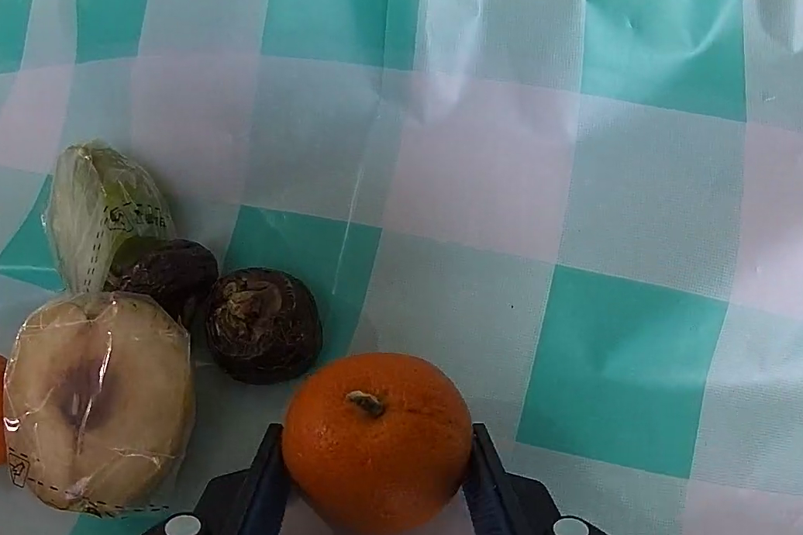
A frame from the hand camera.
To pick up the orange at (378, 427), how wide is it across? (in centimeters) 4.2cm
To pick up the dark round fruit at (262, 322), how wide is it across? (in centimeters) 3.5cm
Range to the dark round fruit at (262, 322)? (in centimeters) 13.5cm
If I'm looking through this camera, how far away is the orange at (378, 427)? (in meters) 0.096m
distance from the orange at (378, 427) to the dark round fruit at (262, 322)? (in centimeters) 5.6cm
